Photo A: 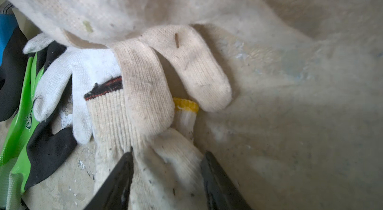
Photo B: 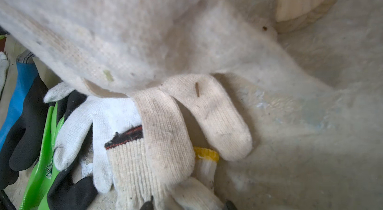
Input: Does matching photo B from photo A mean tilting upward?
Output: Yes.
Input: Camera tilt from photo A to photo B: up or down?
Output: Up.
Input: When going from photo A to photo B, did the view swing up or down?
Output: Up.
